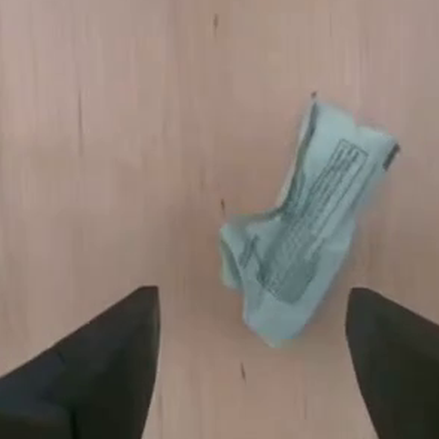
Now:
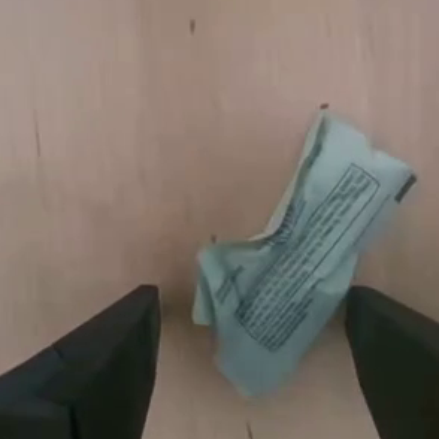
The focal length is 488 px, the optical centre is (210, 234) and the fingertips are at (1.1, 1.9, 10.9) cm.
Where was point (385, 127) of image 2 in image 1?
[375, 113]
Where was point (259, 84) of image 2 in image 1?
[268, 74]
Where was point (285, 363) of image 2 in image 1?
[302, 314]
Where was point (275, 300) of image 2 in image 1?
[289, 261]
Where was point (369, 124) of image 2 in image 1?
[359, 109]
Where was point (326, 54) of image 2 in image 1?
[325, 50]
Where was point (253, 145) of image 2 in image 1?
[261, 127]
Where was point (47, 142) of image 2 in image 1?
[87, 116]
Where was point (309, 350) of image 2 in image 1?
[321, 302]
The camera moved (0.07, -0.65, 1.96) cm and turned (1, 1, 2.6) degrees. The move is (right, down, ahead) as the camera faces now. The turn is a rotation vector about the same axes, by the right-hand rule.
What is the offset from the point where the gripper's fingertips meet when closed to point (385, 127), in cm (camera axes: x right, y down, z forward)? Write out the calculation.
Match in image 1: (375, 113)
Lens distortion: small
Without the rotation = (375, 113) rotated by (-1, -1, -2.6) degrees = (359, 116)
Parallax in x = 359 - 385 = -26 px
Pixels from centre = 359 - 210 = 149 px
Depth = (focal length × move right - pixels from centre × move ahead) / parallax = (488 × 0.07 - 149 × 1.96) / (-26) = (34.16 - 292.04) / (-26) = -257.88 / (-26) = 9.9 cm
Right of the camera = (x - centre x) × depth / focal length = (385 - 210) × 9.9 / 488 = 3.6 cm
Down from the camera = (y - centre y) × depth / focal length = (127 - 234) × 9.9 / 488 = -2.2 cm
From the fingertips = (right, down, depth) - fingertips = (3.6, -2.2, 9.9) - (1.1, 1.9, 10.9) = (2.5, -4.1, -1.0) cm
Is that point where the fingertips would close? no
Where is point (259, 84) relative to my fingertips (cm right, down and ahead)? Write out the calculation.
Match in image 1: (268, 74)
Lens distortion: small
Without the rotation = (268, 74) rotated by (-1, -1, -2.6) degrees = (252, 81)
Parallax in x = 252 - 259 = -7 px, too small to triangulate
Depth by eye ≈ 10.0 cm
Right of the camera = (x - centre x) × depth / focal length = (259 - 210) × 10.0 / 488 = 1.0 cm
Down from the camera = (y - centre y) × depth / focal length = (84 - 234) × 10.0 / 488 = -3.1 cm
From the fingertips = (right, down, depth) - fingertips = (1.0, -3.1, 10.0) - (1.1, 1.9, 10.9) = (-0.1, -5.0, -0.9) cm
Is that point where the fingertips would close? no
